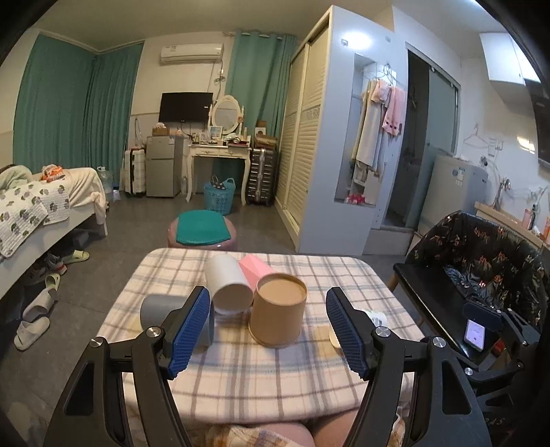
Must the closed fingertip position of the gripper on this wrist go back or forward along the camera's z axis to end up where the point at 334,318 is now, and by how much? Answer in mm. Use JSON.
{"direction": "back", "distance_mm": 33}

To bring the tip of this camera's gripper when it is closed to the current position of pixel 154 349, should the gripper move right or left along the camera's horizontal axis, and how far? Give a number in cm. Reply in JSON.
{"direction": "left", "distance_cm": 4.1}

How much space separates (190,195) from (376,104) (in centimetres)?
226.6

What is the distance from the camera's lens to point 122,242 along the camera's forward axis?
142.3cm

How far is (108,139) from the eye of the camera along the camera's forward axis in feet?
7.846

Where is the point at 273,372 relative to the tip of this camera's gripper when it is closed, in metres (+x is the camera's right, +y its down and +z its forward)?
(0.009, 0.154, 0.118)

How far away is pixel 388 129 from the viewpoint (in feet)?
3.974

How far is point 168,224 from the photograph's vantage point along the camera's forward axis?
5.991ft

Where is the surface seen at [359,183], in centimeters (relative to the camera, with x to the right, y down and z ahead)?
(70.3, -40.0, 148.5)

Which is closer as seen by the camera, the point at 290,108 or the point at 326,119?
the point at 326,119

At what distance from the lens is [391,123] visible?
1.193m

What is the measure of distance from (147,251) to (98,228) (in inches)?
22.38

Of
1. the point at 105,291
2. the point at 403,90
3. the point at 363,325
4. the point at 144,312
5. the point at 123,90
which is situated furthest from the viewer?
the point at 123,90

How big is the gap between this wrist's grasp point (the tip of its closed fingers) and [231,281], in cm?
20.0

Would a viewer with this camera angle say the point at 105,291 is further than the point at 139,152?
No

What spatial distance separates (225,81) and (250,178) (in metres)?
1.456

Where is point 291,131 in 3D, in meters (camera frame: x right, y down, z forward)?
(0.269, -1.151, 2.144)

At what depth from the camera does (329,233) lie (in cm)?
162.1

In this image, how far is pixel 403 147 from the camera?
2.325m

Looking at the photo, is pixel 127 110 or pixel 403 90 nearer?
pixel 403 90

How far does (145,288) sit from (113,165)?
3320mm

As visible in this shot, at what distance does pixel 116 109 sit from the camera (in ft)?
7.221

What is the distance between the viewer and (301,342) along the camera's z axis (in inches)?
11.94

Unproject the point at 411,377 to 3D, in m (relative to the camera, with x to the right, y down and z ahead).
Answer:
(0.234, 0.229, 0.224)

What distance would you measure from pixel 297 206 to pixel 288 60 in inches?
86.76

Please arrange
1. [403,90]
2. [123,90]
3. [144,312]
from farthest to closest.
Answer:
[123,90], [403,90], [144,312]

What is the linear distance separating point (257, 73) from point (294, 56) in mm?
560
